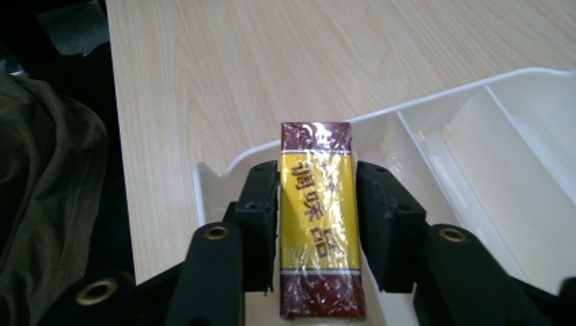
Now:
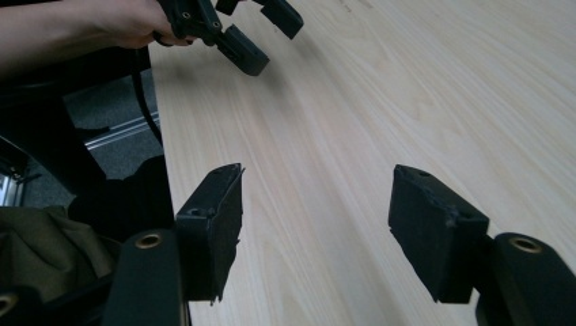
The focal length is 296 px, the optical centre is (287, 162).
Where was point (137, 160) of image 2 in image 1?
hidden
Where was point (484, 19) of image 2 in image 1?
out of view
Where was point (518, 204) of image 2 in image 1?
[378, 40]
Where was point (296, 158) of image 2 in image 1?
[216, 12]
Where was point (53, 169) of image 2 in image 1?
[15, 51]
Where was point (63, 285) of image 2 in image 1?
[20, 111]
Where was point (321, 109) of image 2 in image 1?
out of view
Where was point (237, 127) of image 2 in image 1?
out of view
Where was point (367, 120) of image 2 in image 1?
out of view
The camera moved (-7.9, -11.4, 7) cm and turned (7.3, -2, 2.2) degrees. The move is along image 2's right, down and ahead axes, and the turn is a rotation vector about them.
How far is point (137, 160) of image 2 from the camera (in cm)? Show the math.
Match in image 1: hidden, so can't triangulate
Depth by eye ≈ 115.3 cm
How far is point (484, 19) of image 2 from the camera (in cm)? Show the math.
Match in image 1: out of view, so can't triangulate
Depth by eye ≈ 33.1 cm
